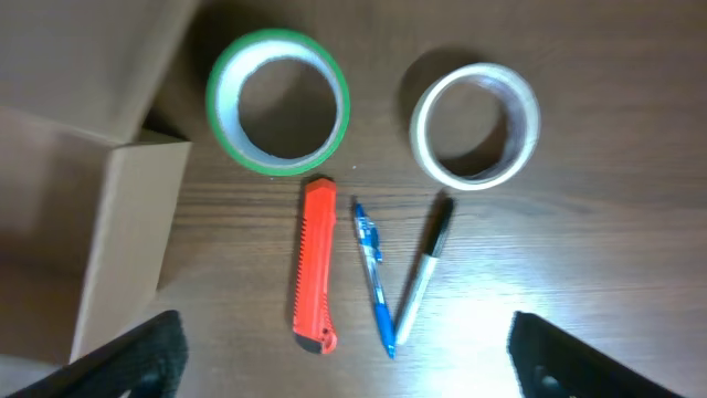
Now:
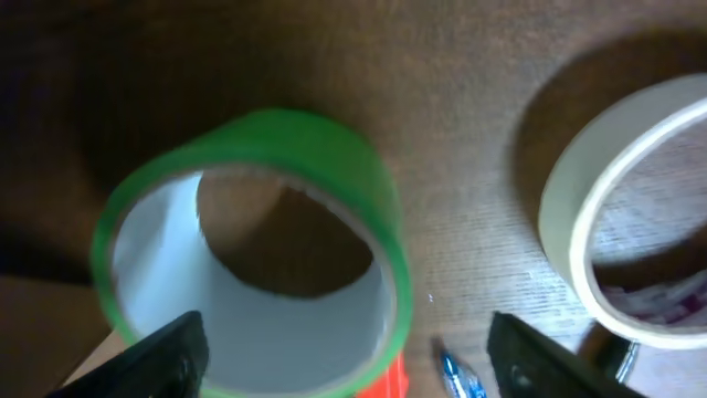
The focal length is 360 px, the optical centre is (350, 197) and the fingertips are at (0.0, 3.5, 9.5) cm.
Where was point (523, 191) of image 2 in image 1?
[403, 114]
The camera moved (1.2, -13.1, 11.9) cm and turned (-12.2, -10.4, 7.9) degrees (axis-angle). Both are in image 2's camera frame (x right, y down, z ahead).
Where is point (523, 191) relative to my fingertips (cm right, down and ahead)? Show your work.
Same point in image 1: (403, 114)
Lens distortion: small
Without the rotation = (403, 114) rotated by (12.2, 10.4, -7.9) degrees = (460, 9)
Disparity in y = 9 − 191 = -182 px
Pixels from centre = 9 − 197 = -188 px
Depth = (focal length × move down − pixels from centre × move ahead) / disparity = (360 × (-13.1) − (-188) × 11.9) / (-182) = (-4716 − (-2237.2)) / (-182) = -2478.8 / (-182) = 13.6 cm
Right of the camera = (x − centre x) × depth / focal length = (523 − 350) × 13.6 / 360 = 6.5 cm
Down from the camera = (y − centre y) × depth / focal length = (191 − 197) × 13.6 / 360 = -0.2 cm
Offset = (right, down, depth) − fingertips = (6.5, -0.2, 13.6) − (0.0, 3.5, 9.5) = (6.5, -3.7, 4.1) cm
Would the fingertips close on that exact spot? no
